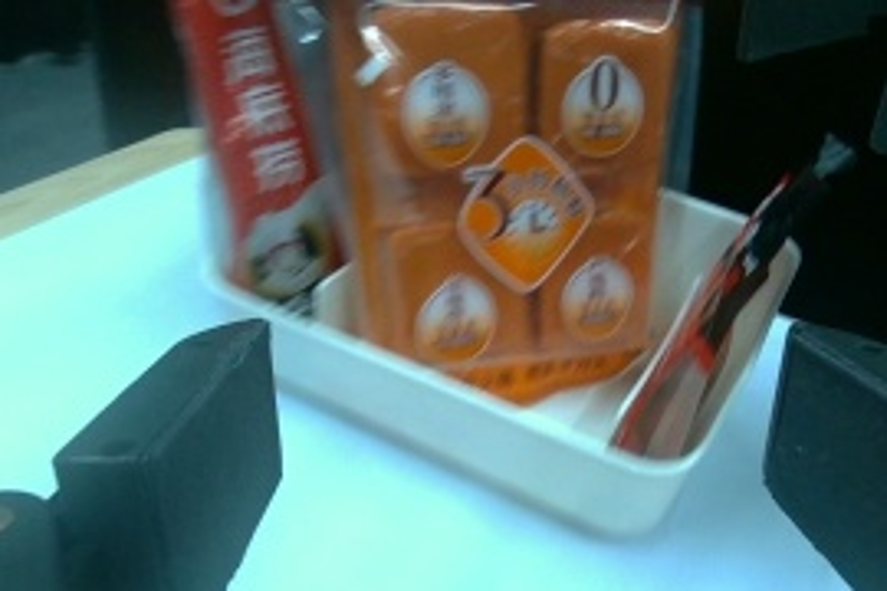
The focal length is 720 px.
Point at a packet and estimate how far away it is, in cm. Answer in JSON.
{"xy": [507, 96], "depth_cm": 27.2}
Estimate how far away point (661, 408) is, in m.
0.269
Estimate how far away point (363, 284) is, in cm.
28.8
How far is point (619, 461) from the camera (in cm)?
25.6
